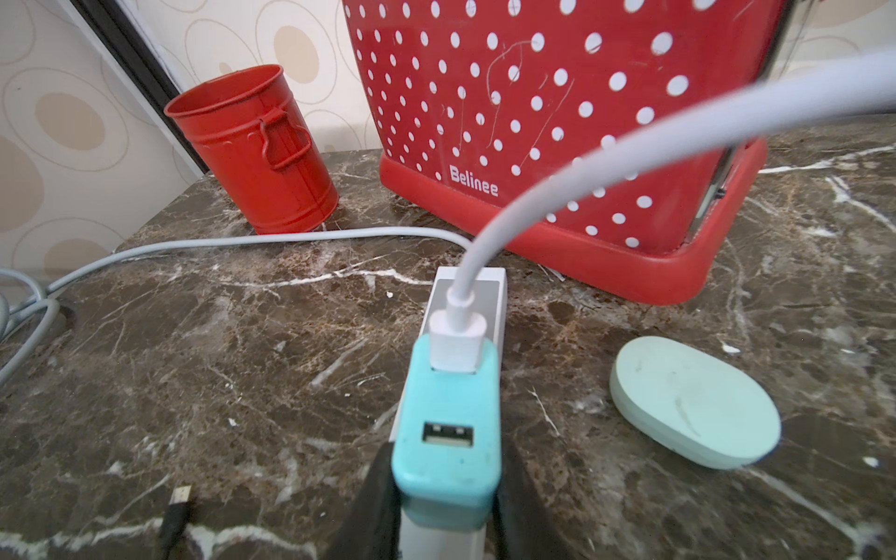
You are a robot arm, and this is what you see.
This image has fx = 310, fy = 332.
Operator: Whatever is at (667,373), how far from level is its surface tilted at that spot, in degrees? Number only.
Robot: 3
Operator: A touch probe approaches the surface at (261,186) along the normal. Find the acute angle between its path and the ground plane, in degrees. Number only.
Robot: 3
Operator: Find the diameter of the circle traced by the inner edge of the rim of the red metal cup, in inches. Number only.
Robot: 3.5
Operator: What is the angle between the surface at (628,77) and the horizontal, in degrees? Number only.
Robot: 85
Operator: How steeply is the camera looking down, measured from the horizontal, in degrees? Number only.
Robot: 46
